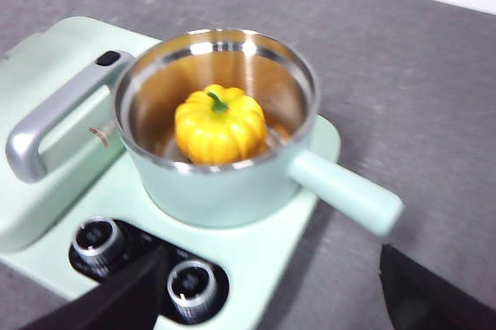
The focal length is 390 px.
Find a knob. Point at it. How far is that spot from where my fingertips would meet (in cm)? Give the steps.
Where the fingertips would meet: at (275, 259), depth ~ 12.3 cm
Knob: at (191, 281), depth ~ 27.5 cm
Ahead = object depth - fingertip depth = 27.5 - 12.3 = 15.2 cm
Right of the fingertips ~ -5.8 cm
Down from the fingertips ~ 5.2 cm
Total distance = sqrt(ahead**2 + right**2 + down**2) = sqrt(15.2**2 + (-5.8)**2 + 5.2**2) = 17.1 cm
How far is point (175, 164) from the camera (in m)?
0.260
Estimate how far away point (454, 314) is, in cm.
8.1
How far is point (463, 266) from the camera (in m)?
0.363
